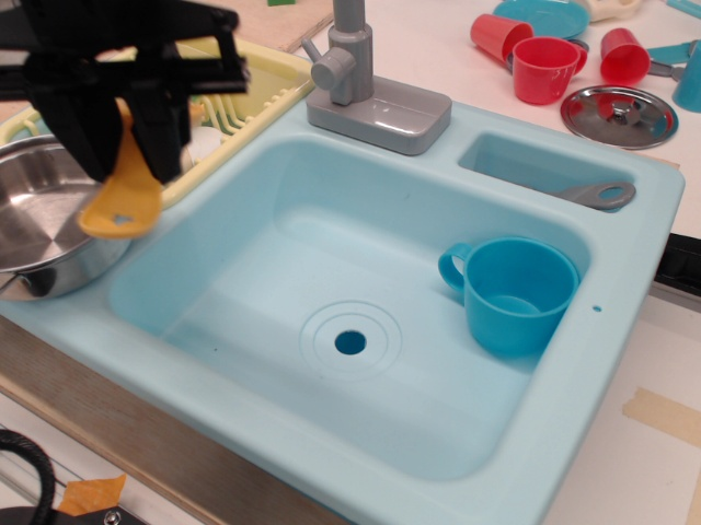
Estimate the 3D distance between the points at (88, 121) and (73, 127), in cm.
0.8
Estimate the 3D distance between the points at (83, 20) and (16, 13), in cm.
3.9
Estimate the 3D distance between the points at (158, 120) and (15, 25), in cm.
5.6
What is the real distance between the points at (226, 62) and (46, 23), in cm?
5.8
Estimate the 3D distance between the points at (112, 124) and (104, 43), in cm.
5.8
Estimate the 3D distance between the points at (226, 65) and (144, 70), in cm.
2.8
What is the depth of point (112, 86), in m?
0.24
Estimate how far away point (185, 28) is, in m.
0.22
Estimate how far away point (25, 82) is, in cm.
23.4
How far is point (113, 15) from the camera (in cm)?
21.5
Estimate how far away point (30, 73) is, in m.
0.24
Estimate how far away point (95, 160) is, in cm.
25.9
